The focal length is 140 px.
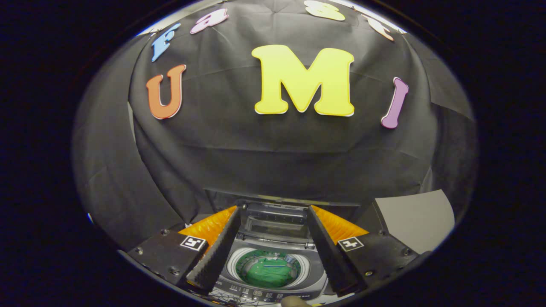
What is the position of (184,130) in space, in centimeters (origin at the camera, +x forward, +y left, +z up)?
(53.7, 43.1, 15.4)

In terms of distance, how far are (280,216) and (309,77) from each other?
467 mm

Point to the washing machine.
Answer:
(273,258)

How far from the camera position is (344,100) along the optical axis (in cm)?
41.1

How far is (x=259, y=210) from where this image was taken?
248 mm

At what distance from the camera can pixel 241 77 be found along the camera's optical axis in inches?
15.82

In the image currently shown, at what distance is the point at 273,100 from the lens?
1.430ft

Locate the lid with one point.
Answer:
(276, 222)

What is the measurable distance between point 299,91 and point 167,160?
0.789m

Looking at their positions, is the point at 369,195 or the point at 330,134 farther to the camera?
the point at 369,195

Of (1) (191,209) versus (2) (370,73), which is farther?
(1) (191,209)

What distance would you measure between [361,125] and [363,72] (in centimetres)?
25.8

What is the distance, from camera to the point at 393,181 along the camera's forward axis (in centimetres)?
63.3

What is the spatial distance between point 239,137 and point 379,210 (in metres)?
0.538

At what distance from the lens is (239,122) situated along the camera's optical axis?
502 mm

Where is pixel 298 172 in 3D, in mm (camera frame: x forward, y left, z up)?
(623, -100, -67)

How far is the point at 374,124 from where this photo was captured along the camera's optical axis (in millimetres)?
476

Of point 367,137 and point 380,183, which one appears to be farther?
point 380,183

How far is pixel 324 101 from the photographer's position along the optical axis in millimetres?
423
